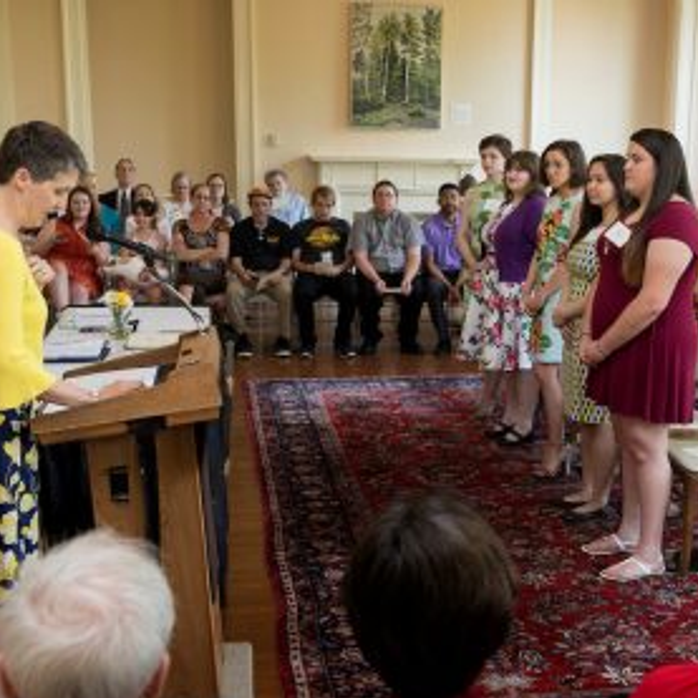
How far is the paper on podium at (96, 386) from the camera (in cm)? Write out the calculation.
Opposite edges: (37, 406), (156, 373)
Physical span ≈ 36.6 cm
Span in pixels = √((156 − 37)² + (406 − 373)²) = 123 px
Focal length ≈ 1130 px
Depth = focal length × physical span ÷ span in pixels = 1130 × 36.6 ÷ 123 = 336.2 cm
